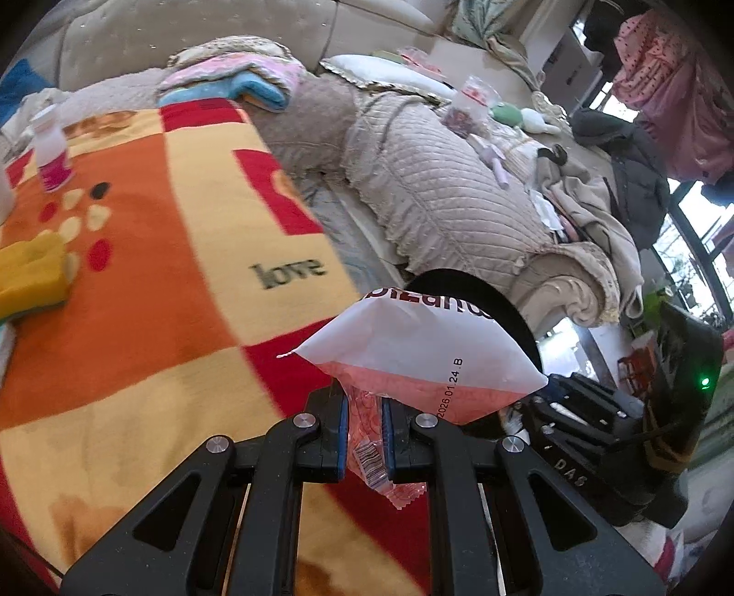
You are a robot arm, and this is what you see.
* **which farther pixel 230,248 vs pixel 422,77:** pixel 422,77
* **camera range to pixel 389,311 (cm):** 8.8
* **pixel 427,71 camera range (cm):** 112.0
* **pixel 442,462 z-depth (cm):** 6.0
